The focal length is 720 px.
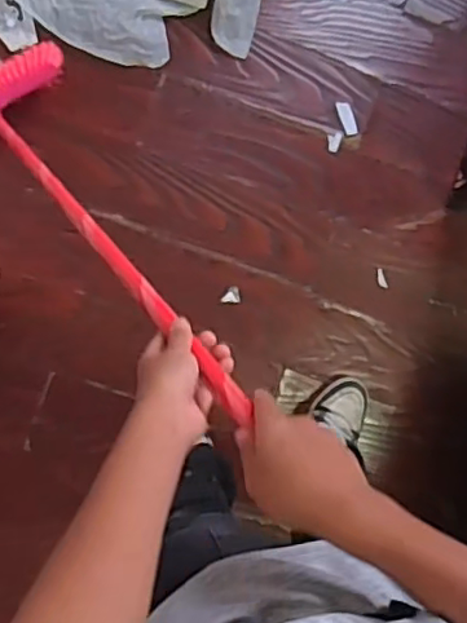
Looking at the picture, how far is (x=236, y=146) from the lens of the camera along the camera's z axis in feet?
4.49

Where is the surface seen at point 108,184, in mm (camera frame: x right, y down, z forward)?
(-228, -232, 1305)

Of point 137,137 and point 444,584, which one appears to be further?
point 137,137

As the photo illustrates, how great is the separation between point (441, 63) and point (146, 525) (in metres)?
1.24

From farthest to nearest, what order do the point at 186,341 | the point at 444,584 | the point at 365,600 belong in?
the point at 186,341, the point at 365,600, the point at 444,584

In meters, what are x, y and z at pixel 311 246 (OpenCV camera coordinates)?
(0.149, -0.126, 1.391)

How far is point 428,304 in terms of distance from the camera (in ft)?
4.66

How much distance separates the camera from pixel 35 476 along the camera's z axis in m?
1.34

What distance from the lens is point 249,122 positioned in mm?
1370

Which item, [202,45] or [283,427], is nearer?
[283,427]

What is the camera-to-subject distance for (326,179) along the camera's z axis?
4.577 ft

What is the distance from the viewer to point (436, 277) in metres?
1.42

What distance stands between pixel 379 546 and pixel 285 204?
100.7 cm

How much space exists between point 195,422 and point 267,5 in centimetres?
106.7

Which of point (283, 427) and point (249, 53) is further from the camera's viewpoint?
point (249, 53)

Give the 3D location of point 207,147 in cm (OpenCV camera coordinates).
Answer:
(-4.9, -31.0, 136.1)

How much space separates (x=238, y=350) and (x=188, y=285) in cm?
15.4

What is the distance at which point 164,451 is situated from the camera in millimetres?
527

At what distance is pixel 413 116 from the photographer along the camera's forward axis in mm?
1389

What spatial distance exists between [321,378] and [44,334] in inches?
20.56

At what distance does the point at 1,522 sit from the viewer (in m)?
1.35

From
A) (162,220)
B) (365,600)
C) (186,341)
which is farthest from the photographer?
(162,220)

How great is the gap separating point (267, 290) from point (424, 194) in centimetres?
36.5
